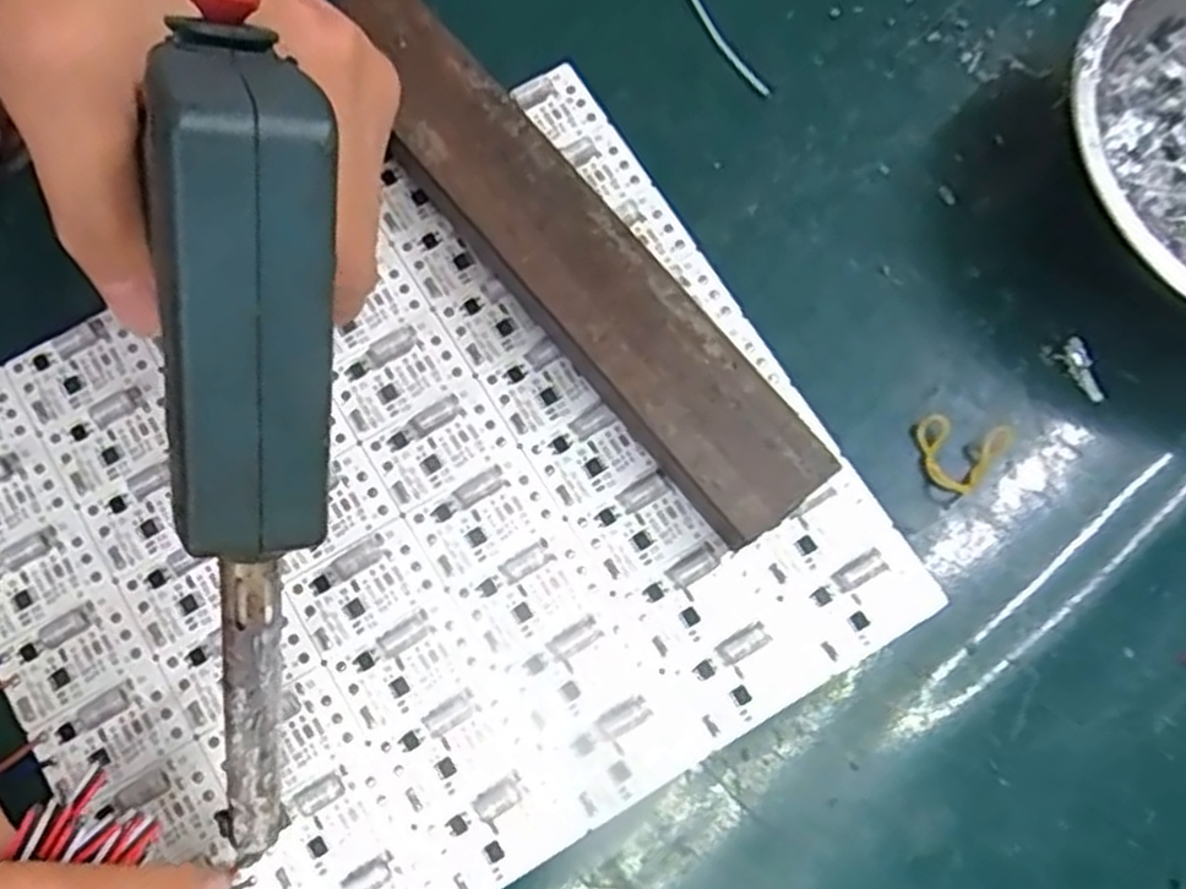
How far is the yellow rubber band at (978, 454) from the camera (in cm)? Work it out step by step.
Opposite edges: (910, 437), (1012, 437)
Actual span ≈ 3.0 cm
Span in pixels = 1012 - 910 = 102 px
Focal length ≈ 900 px
Depth = focal length × actual span / span in pixels = 900 × 3.0 / 102 = 26.5 cm
